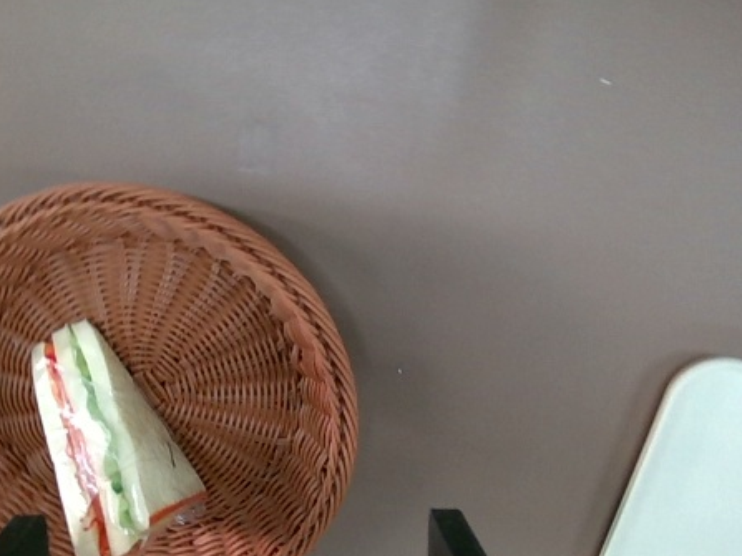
[request] Assuming grippers parked at each side edge of the image and the closer one picks things up, will the left gripper pick up the reddish-brown wicker basket at (244,309)?
[reply] Yes.
[request] After spinning the image half a turn, is the reddish-brown wicker basket at (244,309) on the right-hand side?
[reply] Yes.
